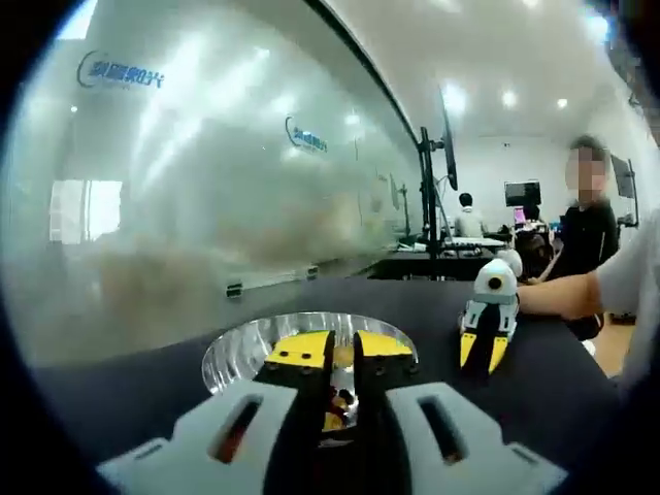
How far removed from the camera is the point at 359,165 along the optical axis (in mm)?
1168

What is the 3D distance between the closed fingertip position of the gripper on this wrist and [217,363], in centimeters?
14.2

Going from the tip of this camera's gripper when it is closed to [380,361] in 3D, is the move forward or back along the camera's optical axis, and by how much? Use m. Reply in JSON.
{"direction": "back", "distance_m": 0.046}

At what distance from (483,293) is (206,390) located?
1.426ft

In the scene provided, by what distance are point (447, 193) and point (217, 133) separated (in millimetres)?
3895

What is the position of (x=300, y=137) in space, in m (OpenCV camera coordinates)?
(-0.126, -0.352, 0.703)

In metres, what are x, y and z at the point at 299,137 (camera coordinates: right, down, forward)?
(-0.129, -0.350, 0.699)

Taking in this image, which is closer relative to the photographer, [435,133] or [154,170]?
[154,170]

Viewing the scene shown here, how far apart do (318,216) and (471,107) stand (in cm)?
294.8

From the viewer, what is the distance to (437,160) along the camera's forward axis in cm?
344.3

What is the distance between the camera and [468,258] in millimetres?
1055

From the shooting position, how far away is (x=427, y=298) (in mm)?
562

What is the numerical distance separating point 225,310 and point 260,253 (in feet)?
0.615

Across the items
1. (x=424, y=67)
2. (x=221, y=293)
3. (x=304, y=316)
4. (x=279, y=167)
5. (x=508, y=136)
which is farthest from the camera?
(x=508, y=136)

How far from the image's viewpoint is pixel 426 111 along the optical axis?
236.7 cm

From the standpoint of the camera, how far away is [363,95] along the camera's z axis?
1256mm

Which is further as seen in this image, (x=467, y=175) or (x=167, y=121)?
(x=467, y=175)

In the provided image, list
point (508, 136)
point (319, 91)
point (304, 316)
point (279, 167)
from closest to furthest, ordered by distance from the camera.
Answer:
point (304, 316) → point (279, 167) → point (319, 91) → point (508, 136)

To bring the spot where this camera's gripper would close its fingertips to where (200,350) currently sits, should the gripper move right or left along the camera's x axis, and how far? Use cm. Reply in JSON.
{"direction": "left", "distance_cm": 24.5}

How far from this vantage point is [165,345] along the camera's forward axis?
298 mm

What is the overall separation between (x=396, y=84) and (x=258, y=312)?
2.405m

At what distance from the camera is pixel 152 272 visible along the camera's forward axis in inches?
12.03

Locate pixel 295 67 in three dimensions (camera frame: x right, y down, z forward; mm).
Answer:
(-160, -666, 650)

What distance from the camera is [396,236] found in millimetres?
1873

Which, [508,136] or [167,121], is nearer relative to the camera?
[167,121]

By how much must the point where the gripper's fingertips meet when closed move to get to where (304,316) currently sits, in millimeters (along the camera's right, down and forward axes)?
(-41, 56, 158)

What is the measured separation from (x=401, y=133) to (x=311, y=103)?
1.873 m
